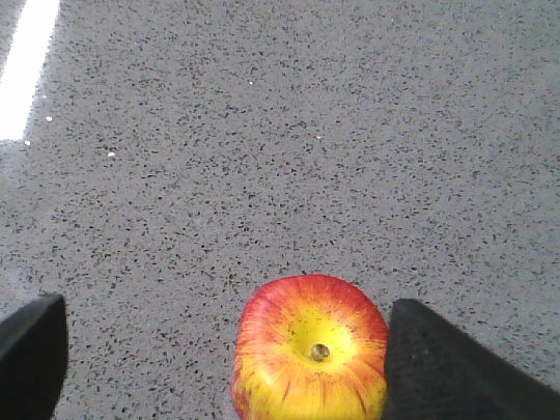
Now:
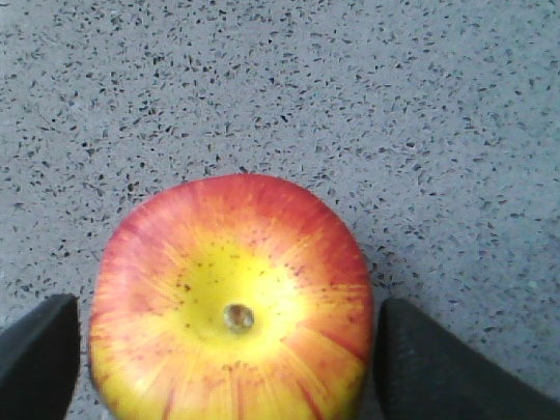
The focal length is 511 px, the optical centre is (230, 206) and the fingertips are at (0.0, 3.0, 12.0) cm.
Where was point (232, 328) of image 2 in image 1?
[317, 356]
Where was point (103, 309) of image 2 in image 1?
[249, 338]
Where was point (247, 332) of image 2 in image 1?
[325, 359]
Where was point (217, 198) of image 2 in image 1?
[309, 286]
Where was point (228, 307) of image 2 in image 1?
[315, 345]
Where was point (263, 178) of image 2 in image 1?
[333, 279]
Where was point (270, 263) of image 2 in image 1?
[337, 324]
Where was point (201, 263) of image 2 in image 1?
[301, 320]
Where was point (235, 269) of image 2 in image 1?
[318, 325]
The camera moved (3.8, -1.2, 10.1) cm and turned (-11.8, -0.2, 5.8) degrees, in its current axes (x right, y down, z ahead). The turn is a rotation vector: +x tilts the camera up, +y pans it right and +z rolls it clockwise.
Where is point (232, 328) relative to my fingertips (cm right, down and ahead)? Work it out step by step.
In image 1: (317, 356)
Lens distortion: small
Without the rotation = (317, 356) rotated by (11.8, 0.2, -5.8) degrees = (325, 238)
Disparity in x = 325 - 232 = 93 px
Pixels from centre = 325 - 230 = 95 px
Depth = (focal length · move right - pixels from centre · move ahead) / disparity = (511 · 3.8 - 95 · 10.1) / 93 = (1941.8 - 959.5) / 93 = 982.3 / 93 = 10.6 cm
Right of the camera = (x - centre x) · depth / focal length = (232 - 230) · 10.6 / 511 = 0.0 cm
Down from the camera = (y - centre y) · depth / focal length = (328 - 206) · 10.6 / 511 = 2.5 cm
From the fingertips = (right, down, depth) - fingertips = (0.0, 2.5, 10.6) - (0.0, 3.0, 12.0) = (0.0, -0.5, -1.4) cm
Would the fingertips close on that exact spot? maybe
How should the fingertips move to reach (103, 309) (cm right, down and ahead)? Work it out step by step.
In image 1: (249, 338)
Lens distortion: small
Without the rotation = (249, 338) rotated by (11.8, 0.2, -5.8) degrees = (258, 228)
Disparity in x = 258 - 103 = 155 px
Pixels from centre = 258 - 230 = 28 px
Depth = (focal length · move right - pixels from centre · move ahead) / disparity = (511 · 3.8 - 28 · 10.1) / 155 = (1941.8 - 282.8) / 155 = 1659 / 155 = 10.7 cm
Right of the camera = (x - centre x) · depth / focal length = (103 - 230) · 10.7 / 511 = -2.7 cm
Down from the camera = (y - centre y) · depth / focal length = (309 - 206) · 10.7 / 511 = 2.2 cm
From the fingertips = (right, down, depth) - fingertips = (-2.7, 2.2, 10.7) - (0.0, 3.0, 12.0) = (-2.7, -0.8, -1.3) cm
Would the fingertips close on that exact spot? maybe
